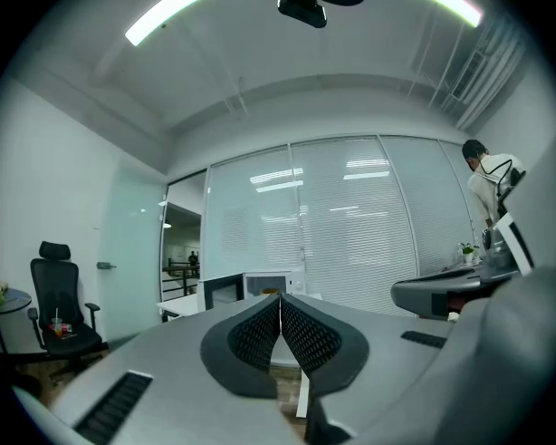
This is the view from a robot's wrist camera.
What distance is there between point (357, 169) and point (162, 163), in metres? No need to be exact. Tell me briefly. The distance separating point (357, 169) and point (162, 163) is roughly 3.0 meters.
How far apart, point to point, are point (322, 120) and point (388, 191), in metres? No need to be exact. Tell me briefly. From point (322, 120) to point (388, 191) it is 1.2 meters.
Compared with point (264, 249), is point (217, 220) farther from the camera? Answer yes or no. Yes
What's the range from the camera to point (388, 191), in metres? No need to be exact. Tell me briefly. The scene depth at point (388, 191) is 1.1 meters.
